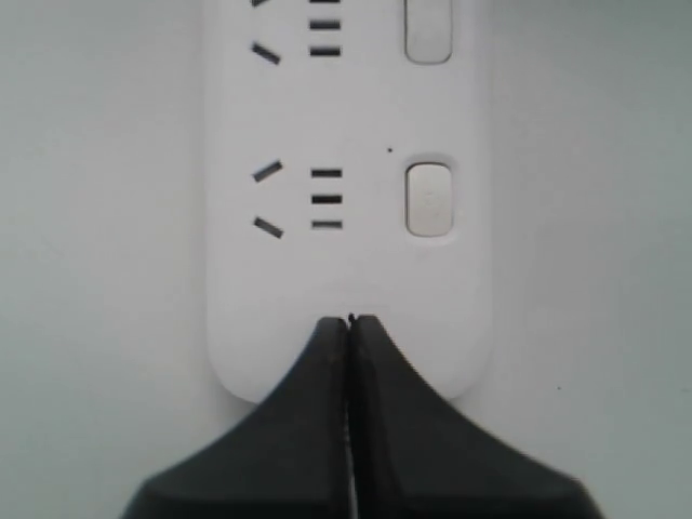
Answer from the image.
Tell me if the surface at x=611, y=476 is farther away than the surface at x=269, y=298.
Yes
I need to know: is the surface at x=255, y=381 over 5 centimeters from the camera?
Yes
What is the true 3D distance from the surface at x=611, y=476 to the surface at x=117, y=152? Round it. Use a full sentence.
distance from the surface at x=611, y=476 to the surface at x=117, y=152 is roughly 17 centimeters
